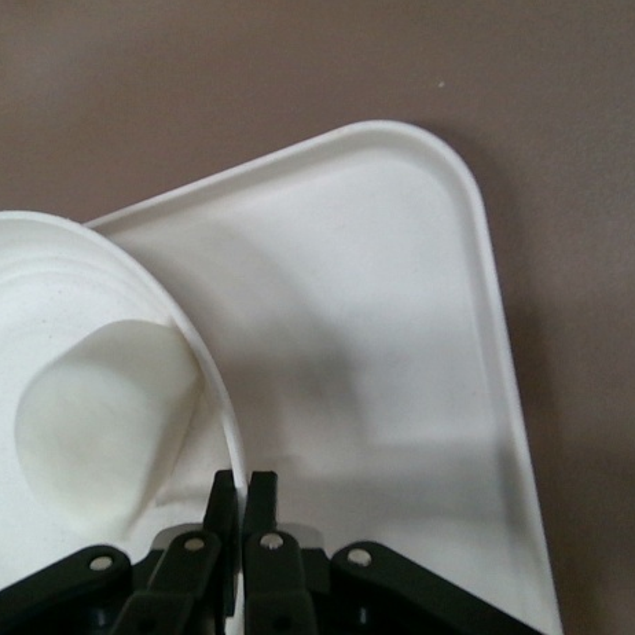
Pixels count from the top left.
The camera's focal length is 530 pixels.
> Moving sideways, through which edge could the pale bun leave the frame only after the longer trip: left or right?
right
> If the image were flipped top to bottom before planning, on which side, left or right, would the pale bun appear?
left
